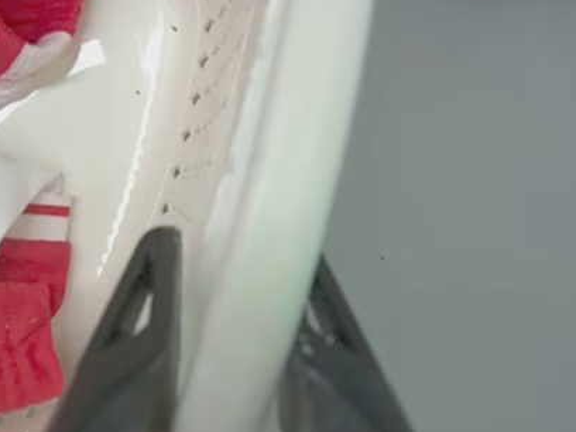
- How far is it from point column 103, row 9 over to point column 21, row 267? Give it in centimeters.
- 9.9 centimeters
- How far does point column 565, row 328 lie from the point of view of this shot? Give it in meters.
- 0.409 meters
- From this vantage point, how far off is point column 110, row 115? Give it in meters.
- 0.253 meters
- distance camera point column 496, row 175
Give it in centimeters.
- 41.6 centimeters
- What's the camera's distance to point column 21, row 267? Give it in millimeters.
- 231 millimeters
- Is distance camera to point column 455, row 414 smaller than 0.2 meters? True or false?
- False
